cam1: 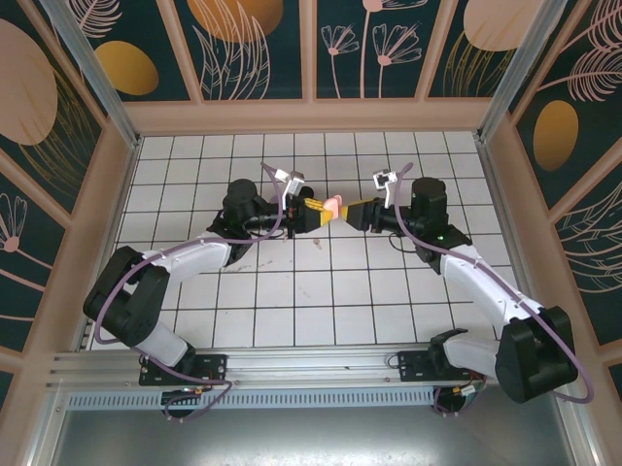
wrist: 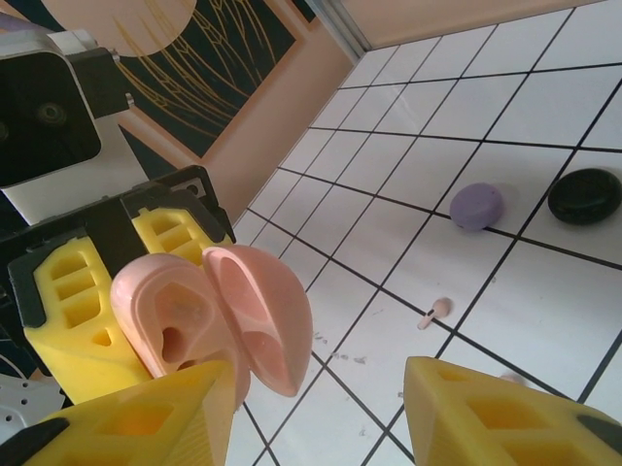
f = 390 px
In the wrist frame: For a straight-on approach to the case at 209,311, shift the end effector 28 mm to the left and 12 mm up.
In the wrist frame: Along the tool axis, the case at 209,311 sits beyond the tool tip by 11 mm.
